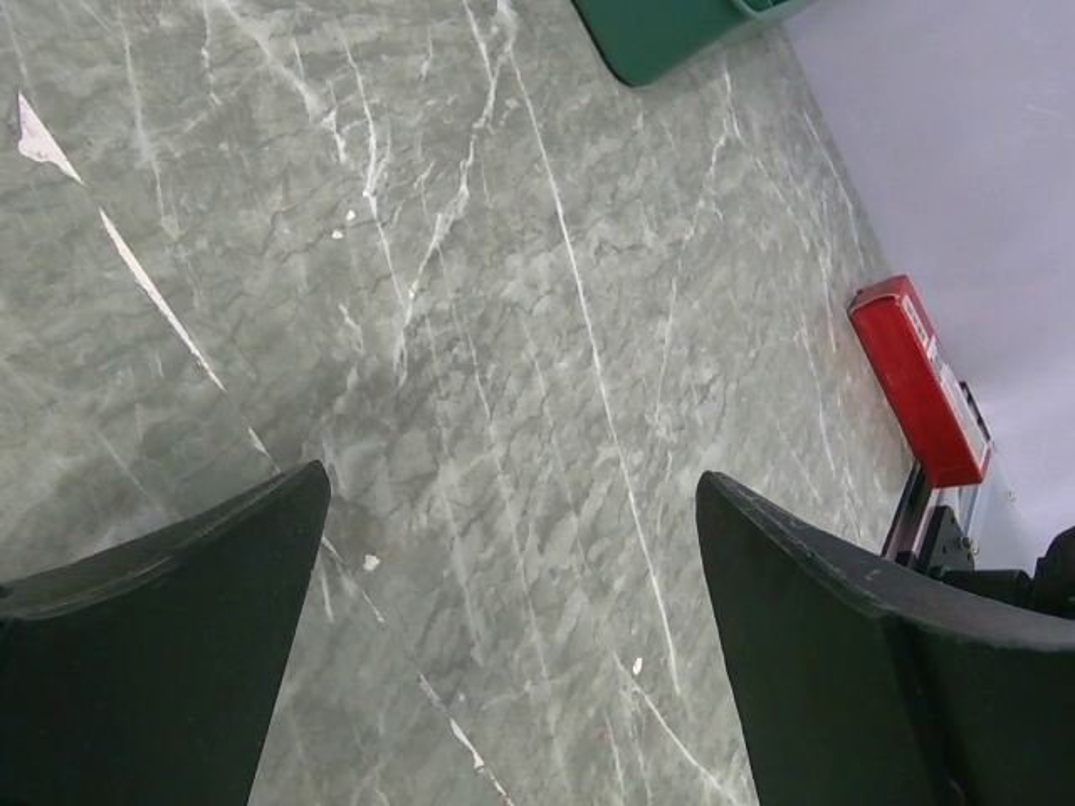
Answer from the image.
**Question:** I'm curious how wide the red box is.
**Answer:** 5.6 cm

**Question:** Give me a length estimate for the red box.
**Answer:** 19.1 cm

